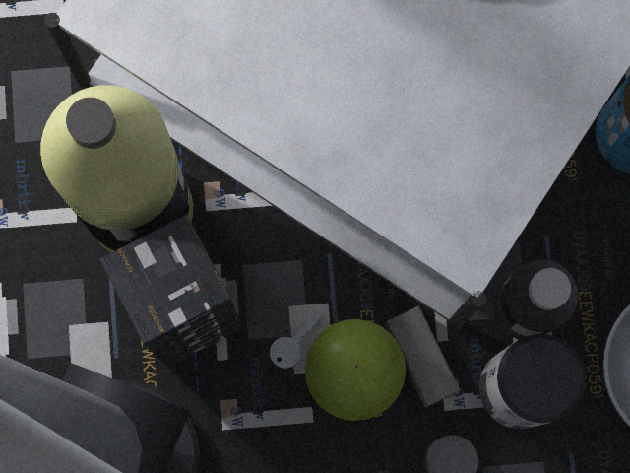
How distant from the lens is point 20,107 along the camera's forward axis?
1.276 meters

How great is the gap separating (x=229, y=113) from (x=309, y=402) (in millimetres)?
270

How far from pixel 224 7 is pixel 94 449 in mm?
361

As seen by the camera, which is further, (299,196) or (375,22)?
(299,196)

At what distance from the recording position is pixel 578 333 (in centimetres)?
125.0

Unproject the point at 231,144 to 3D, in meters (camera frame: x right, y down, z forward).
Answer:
(-0.069, -0.077, 1.264)

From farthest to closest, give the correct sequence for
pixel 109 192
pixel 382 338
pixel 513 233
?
1. pixel 382 338
2. pixel 513 233
3. pixel 109 192

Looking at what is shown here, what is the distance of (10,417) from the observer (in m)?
0.519

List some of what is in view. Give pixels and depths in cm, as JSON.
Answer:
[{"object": "block", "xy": [422, 357], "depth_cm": 121.4}, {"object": "can", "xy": [533, 381], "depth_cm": 112.1}]

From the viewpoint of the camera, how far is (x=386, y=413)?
1237mm

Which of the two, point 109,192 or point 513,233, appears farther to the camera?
point 513,233

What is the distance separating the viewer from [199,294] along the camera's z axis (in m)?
1.045

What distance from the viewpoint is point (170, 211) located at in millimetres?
1133

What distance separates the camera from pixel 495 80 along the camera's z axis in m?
1.105

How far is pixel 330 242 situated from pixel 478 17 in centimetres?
24.5

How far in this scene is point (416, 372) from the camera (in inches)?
47.73

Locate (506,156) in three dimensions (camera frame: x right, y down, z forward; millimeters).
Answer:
(138, -58, 1096)

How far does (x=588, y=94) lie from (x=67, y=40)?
1.287 feet
